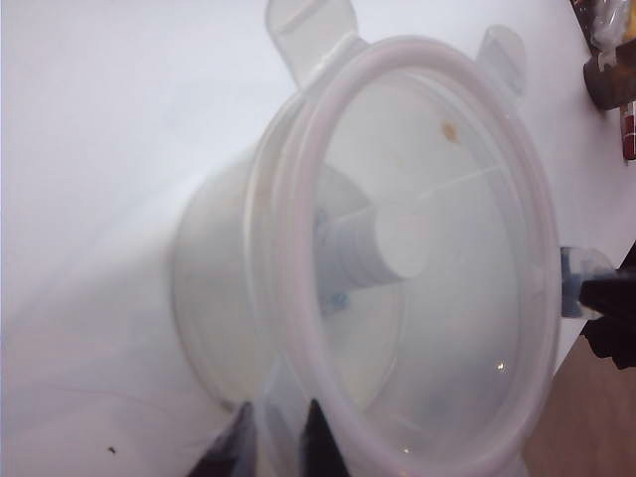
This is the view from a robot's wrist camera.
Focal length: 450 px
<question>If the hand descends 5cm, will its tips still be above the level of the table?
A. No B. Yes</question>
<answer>B</answer>
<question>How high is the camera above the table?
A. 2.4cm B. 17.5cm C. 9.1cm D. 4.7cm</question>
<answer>B</answer>
